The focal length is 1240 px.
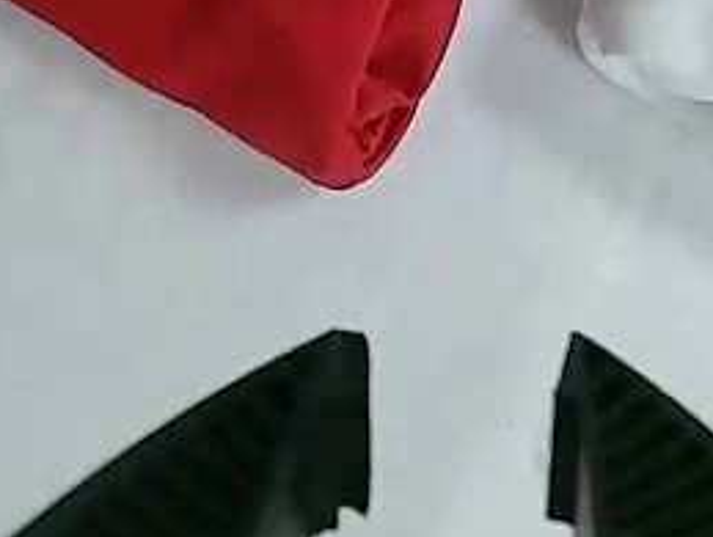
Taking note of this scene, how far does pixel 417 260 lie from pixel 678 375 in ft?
0.25

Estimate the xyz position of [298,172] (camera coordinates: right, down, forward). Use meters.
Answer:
(-0.013, -0.021, 0.270)

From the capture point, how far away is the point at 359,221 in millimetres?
295

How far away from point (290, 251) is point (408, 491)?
0.06 m

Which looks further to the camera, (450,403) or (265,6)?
(450,403)

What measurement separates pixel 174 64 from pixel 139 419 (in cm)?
8.0

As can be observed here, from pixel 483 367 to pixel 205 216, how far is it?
76 mm

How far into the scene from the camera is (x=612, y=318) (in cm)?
30.9

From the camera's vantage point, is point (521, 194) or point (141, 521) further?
point (521, 194)

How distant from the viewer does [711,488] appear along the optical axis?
10.7 centimetres

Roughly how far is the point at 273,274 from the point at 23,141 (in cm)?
6.3

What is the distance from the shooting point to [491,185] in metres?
0.30

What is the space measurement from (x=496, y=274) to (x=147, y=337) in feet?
0.28

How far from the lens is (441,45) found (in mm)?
280

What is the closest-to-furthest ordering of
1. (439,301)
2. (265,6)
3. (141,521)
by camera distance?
(141,521) → (265,6) → (439,301)

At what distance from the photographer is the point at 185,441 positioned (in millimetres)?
116

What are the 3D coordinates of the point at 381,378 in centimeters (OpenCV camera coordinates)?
(0.6, 2.6, 29.6)

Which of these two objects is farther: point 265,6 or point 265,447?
point 265,6

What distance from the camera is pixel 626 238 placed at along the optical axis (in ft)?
1.02

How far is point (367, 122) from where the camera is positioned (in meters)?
0.28

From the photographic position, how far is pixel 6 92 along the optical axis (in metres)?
0.28

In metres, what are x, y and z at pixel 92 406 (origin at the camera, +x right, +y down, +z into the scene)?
(-0.058, 0.030, 0.281)

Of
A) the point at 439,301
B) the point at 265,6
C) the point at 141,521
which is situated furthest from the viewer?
the point at 439,301
